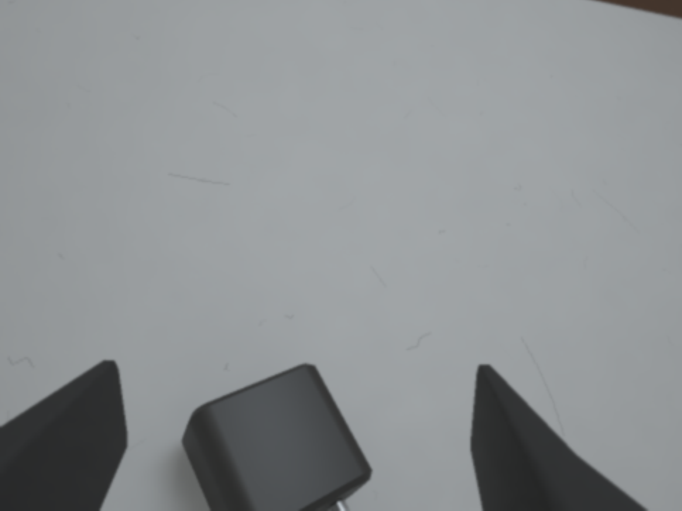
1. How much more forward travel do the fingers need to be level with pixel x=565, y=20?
~0.361 meters
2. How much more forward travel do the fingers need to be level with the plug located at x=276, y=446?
~0.037 meters
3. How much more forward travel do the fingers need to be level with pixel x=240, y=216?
~0.125 meters
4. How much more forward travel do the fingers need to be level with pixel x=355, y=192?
~0.155 meters
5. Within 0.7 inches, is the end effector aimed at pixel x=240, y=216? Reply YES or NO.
NO
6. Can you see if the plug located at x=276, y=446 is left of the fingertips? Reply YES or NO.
YES
